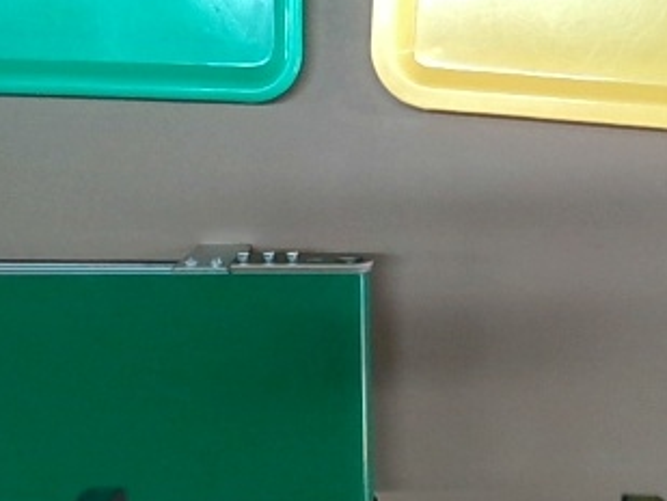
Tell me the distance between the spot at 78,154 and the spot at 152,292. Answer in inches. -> approximately 5 in
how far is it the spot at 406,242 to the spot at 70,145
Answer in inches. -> approximately 9 in
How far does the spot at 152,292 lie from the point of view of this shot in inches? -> approximately 20 in
